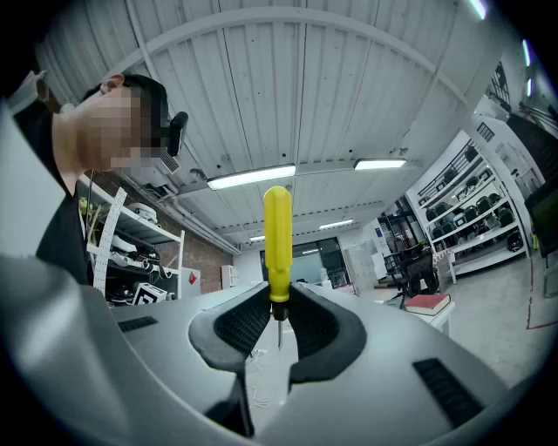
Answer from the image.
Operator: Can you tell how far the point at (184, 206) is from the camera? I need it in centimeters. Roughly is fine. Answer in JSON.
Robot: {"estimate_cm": 255}
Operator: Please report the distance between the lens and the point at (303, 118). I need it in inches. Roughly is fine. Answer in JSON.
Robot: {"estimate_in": 57}
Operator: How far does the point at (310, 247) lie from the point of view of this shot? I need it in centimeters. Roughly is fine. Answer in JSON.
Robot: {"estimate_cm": 563}
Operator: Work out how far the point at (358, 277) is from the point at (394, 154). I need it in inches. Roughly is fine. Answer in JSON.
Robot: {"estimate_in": 171}
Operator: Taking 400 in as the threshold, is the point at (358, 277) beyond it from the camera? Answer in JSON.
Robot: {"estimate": false}
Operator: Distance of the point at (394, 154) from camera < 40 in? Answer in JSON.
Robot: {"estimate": false}
